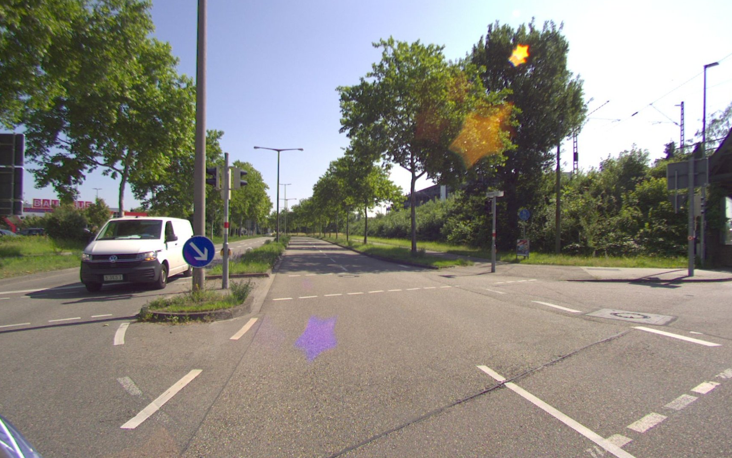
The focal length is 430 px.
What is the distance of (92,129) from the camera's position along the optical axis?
76.6ft

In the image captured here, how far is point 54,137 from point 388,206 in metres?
29.5

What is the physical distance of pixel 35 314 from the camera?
7.49 m

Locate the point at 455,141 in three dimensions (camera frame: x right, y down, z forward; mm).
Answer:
(4493, -4262, 21652)

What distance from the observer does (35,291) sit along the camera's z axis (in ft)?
35.7

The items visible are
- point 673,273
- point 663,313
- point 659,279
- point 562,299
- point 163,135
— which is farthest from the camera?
point 163,135

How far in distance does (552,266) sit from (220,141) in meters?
33.1

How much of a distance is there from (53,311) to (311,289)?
5.92 m

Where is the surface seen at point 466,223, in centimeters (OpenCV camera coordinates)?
(1171, -59, 5037)

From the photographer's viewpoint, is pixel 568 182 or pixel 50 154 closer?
pixel 50 154

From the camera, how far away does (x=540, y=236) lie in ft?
102

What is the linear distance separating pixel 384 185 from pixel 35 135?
2893 cm

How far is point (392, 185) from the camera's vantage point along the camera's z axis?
44.3m

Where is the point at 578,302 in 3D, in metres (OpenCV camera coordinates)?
(5.18, 1.75, 10.69)

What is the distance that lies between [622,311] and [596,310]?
1.55 feet

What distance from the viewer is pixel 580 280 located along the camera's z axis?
16326mm

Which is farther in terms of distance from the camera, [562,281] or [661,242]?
[661,242]

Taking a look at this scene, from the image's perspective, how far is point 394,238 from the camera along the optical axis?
247 feet

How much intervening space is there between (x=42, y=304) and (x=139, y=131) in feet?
58.5

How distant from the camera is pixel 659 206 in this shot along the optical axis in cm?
2673

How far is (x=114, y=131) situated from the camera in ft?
75.7

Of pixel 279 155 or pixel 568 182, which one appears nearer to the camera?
pixel 568 182

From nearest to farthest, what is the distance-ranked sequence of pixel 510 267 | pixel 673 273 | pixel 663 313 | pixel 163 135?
pixel 663 313, pixel 673 273, pixel 510 267, pixel 163 135
